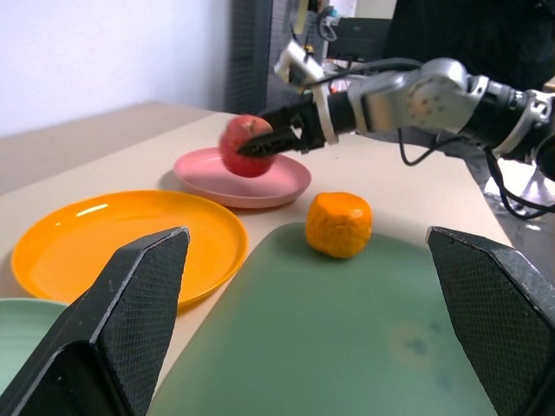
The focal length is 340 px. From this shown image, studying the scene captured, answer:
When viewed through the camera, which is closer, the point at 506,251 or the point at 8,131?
the point at 506,251

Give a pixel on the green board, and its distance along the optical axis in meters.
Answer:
(347, 347), 0.245 meters

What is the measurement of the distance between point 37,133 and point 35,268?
0.43 m

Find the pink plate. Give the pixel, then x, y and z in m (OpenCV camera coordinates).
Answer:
(261, 183), at (-0.023, -0.037, 0.482)

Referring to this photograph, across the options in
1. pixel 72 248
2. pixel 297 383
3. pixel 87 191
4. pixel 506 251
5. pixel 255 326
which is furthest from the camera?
pixel 87 191

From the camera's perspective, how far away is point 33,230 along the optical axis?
0.997ft

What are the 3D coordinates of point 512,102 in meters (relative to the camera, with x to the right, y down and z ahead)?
(0.222, -0.101, 0.320)

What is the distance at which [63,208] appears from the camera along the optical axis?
0.34 metres

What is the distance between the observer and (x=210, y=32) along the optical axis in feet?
3.45

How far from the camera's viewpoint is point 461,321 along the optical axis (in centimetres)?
8.3

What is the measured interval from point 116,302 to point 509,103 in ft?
1.24

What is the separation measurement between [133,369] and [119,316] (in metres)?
0.01

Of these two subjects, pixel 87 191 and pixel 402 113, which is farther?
pixel 87 191

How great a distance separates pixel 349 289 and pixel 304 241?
81mm

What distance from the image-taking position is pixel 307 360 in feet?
0.77

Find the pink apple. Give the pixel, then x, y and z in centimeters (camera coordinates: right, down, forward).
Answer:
[246,165], at (-3.8, -5.4, 41.6)

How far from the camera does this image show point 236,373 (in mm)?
220

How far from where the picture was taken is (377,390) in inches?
8.54

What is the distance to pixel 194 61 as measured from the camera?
1.01m

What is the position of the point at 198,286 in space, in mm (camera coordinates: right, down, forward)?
(-66, 64, 282)
